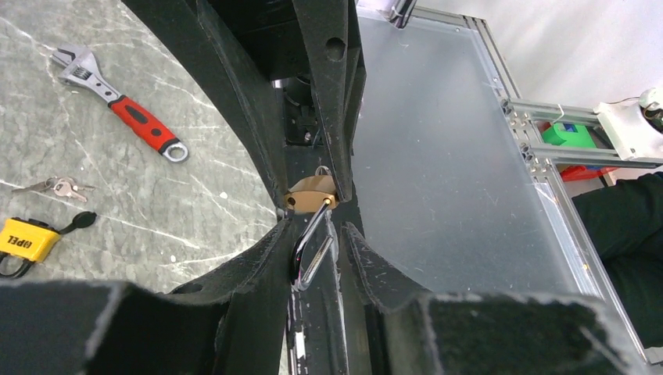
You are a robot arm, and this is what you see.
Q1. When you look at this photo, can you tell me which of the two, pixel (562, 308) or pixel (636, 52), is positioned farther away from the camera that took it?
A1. pixel (636, 52)

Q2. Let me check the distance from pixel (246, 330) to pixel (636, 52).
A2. Looks like 204.2 cm.

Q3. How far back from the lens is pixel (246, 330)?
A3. Maybe 7.1 cm.

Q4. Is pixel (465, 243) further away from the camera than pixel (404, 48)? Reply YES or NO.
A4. NO

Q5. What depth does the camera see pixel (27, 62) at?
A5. Looks like 48.1 cm.

